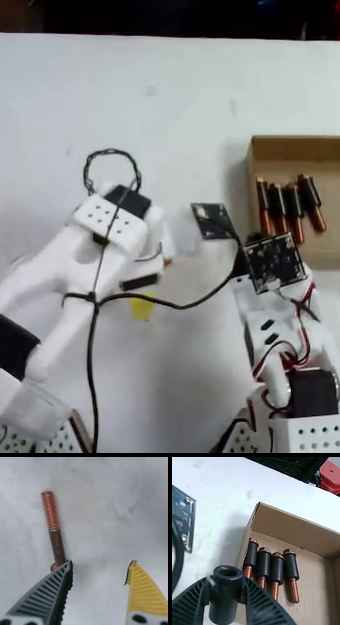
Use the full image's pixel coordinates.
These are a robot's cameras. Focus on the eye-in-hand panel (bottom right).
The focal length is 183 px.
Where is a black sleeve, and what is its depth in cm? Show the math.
Location: (225, 600)
Endpoints: (226, 624), (227, 565)
Span in pixels = sqrt((227 - 226)^2 + (624 - 565)^2) = 59 px
Physical span ≈ 4.3 cm
Depth = focal length * physical span / span in pixels = 183 * 4.3 / 59 = 13.3 cm
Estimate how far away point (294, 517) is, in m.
0.25
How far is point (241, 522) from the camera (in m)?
0.29
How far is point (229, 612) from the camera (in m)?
0.13
